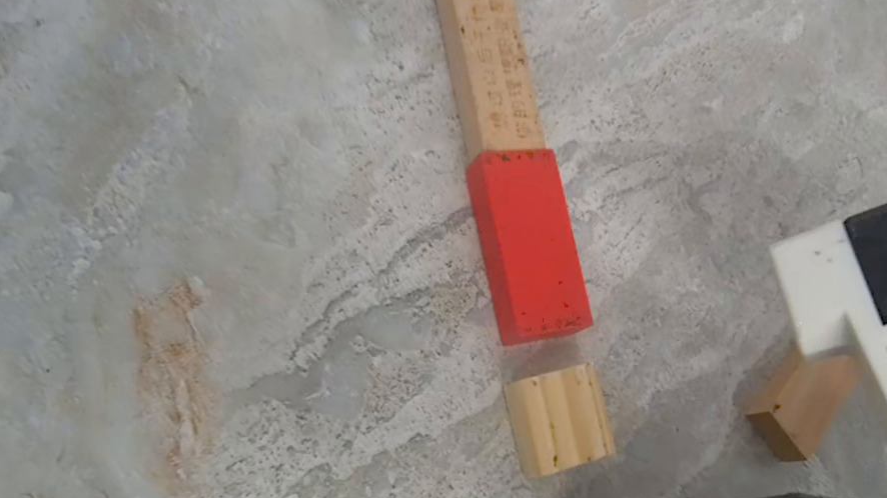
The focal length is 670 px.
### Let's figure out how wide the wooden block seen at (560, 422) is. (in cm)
Best guess: 3.1 centimeters.

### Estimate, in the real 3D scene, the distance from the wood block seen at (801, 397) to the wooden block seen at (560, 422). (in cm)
The distance is about 10.6 centimeters.

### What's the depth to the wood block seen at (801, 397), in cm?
25.7 centimeters, roughly.

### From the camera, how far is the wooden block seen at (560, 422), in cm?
Its depth is about 21.4 centimeters.

